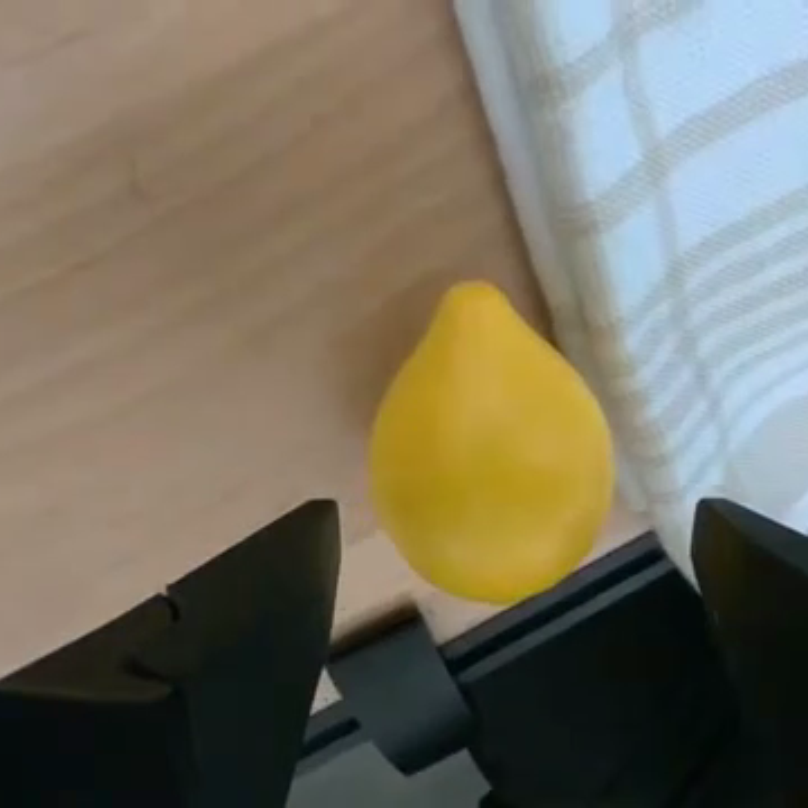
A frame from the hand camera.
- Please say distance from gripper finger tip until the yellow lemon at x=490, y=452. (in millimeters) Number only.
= 14
